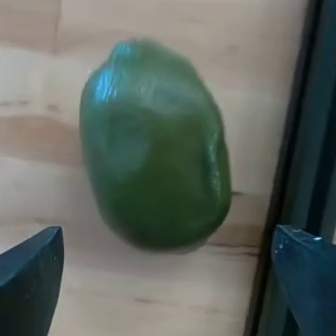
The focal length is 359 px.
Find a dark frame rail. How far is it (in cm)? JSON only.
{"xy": [334, 125], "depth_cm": 14.0}
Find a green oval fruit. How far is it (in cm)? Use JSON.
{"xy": [154, 144], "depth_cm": 10.6}
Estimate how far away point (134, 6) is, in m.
0.14
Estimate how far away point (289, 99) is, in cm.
15.2
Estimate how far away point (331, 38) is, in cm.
13.6
